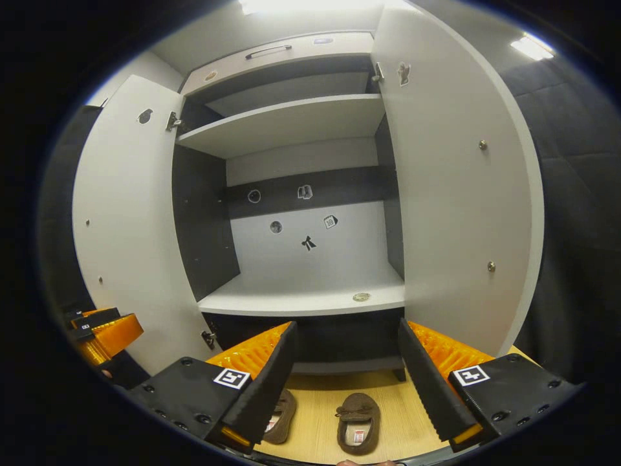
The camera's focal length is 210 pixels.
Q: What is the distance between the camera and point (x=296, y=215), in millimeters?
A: around 629 millimeters
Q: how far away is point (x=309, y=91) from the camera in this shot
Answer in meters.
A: around 0.487 meters
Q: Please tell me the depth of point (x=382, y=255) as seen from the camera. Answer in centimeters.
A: around 59.5 centimeters
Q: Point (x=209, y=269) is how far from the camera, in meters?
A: around 0.514 meters
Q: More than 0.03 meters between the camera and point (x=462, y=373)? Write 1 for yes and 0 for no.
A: 1
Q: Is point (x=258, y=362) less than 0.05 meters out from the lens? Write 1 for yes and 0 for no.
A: 0
